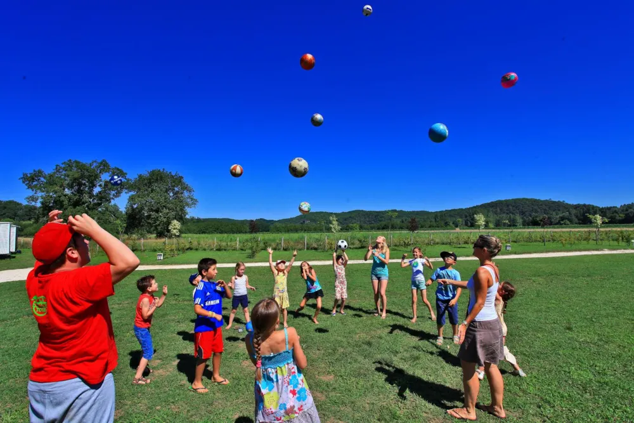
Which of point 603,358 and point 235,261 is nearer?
point 603,358

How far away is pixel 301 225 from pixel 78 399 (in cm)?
7482

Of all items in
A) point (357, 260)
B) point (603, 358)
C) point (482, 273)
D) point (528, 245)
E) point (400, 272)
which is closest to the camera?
point (482, 273)

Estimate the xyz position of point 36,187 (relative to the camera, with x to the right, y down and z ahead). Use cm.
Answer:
(-4231, -363, 4903)

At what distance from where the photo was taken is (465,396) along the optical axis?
4141 millimetres

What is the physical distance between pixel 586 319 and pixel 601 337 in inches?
59.7

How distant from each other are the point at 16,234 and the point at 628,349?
37271 millimetres

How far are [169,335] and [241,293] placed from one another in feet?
6.08

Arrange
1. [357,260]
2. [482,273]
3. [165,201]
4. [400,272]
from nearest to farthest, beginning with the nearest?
[482,273]
[400,272]
[357,260]
[165,201]

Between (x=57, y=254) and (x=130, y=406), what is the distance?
3.48m

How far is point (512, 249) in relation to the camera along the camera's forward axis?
32875mm

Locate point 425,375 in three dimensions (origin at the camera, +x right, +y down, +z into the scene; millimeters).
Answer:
(1792, 2712, 5391)

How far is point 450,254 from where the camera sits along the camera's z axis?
6891mm

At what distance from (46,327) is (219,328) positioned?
9.61ft

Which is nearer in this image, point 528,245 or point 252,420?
point 252,420

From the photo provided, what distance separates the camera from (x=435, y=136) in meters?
7.97

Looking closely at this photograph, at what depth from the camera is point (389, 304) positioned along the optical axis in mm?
10312

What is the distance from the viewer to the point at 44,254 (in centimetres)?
212

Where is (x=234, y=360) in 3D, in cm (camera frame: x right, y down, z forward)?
(-155, 278, 607)

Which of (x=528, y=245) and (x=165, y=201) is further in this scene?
(x=165, y=201)

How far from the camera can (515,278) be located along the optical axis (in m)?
14.9

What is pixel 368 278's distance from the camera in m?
15.8

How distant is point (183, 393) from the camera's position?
4859mm
